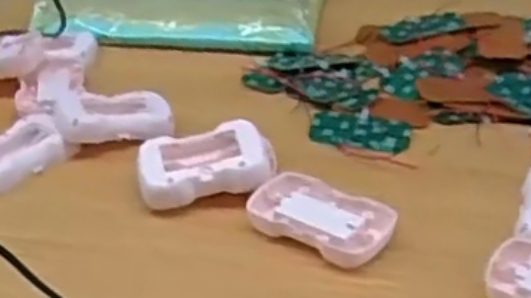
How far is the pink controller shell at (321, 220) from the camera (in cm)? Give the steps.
Edge pixels: (253, 192), (386, 245)
True size ~ 8.9 cm
Size in the image = sqrt((386 - 253)**2 + (245 - 192)**2) = 143 px
Focal length ~ 860 px
Depth = focal length * true size / size in the image = 860 * 8.9 / 143 = 53.5 cm
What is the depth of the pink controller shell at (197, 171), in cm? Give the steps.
Edge pixels: (136, 181), (272, 149)
True size ~ 9.3 cm
Size in the image = sqrt((272 - 136)**2 + (181 - 149)**2) = 140 px
Depth = focal length * true size / size in the image = 860 * 9.3 / 140 = 57.1 cm
